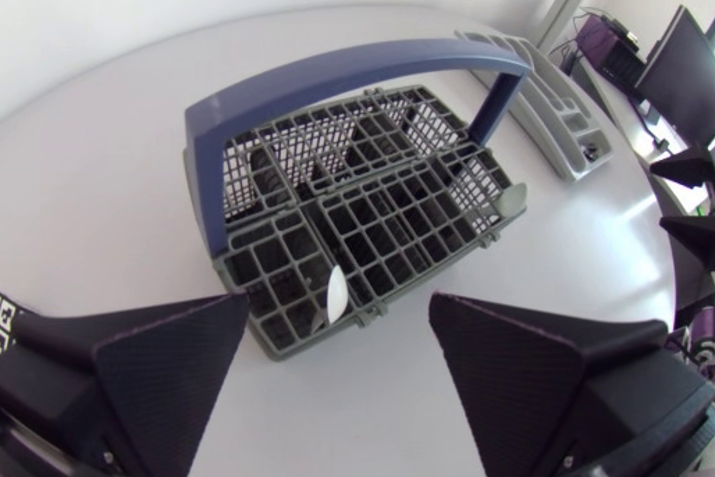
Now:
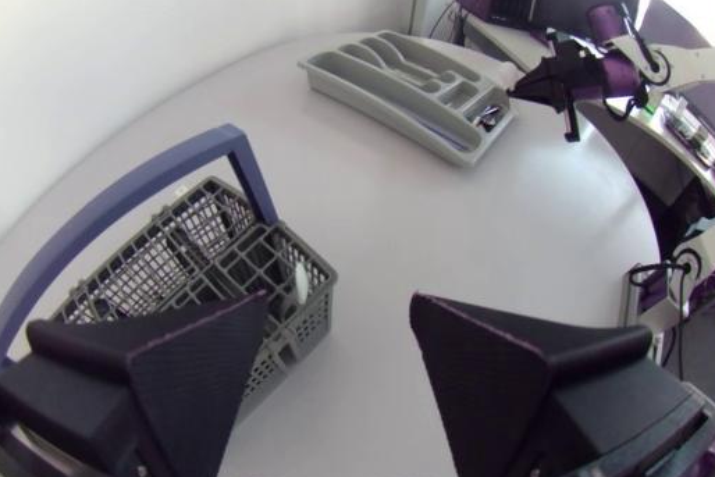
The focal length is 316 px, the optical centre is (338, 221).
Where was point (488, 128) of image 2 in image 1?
[589, 159]
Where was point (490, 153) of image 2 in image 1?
[584, 180]
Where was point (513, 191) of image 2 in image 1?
[595, 218]
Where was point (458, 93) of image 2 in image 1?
[571, 120]
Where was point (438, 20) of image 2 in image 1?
[555, 49]
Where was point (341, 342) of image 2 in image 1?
[460, 278]
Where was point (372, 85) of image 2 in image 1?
hidden
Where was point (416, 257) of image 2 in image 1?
[524, 234]
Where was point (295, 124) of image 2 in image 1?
[442, 81]
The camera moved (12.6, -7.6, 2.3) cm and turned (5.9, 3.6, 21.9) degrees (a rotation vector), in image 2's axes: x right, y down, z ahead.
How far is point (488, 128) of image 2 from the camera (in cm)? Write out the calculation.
In image 1: (589, 159)
Lens distortion: too large to triangulate
Depth ≈ 48.8 cm
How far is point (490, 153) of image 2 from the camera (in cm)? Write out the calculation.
In image 1: (584, 180)
Lens distortion: too large to triangulate
Depth ≈ 47.0 cm
